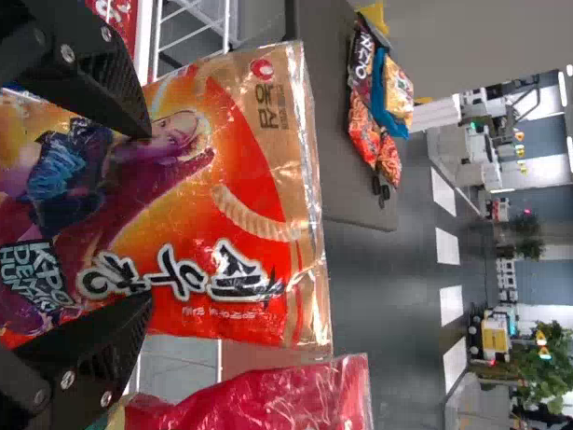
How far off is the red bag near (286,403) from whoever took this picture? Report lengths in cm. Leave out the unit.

17.2

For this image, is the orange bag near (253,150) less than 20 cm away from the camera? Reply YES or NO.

YES

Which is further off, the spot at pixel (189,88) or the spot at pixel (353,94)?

spot at pixel (353,94)

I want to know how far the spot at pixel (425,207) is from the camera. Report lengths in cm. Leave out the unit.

485.0

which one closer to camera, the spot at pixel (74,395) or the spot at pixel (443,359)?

spot at pixel (74,395)

